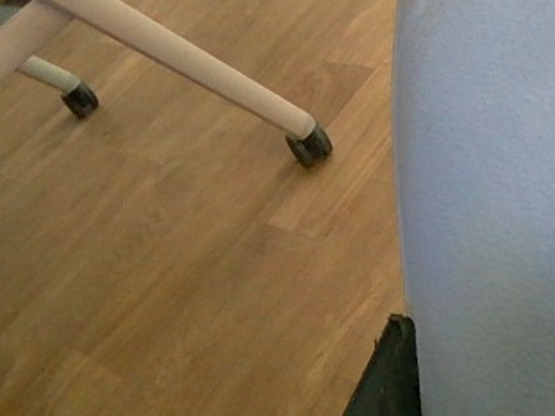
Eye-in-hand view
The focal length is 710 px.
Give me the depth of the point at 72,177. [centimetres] 110.8 cm
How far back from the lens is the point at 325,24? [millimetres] 1067 mm
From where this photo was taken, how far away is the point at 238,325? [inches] 29.8 in
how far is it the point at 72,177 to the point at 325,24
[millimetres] 445 mm
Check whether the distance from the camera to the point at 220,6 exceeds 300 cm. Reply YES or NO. NO
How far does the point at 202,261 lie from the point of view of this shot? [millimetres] 852 mm
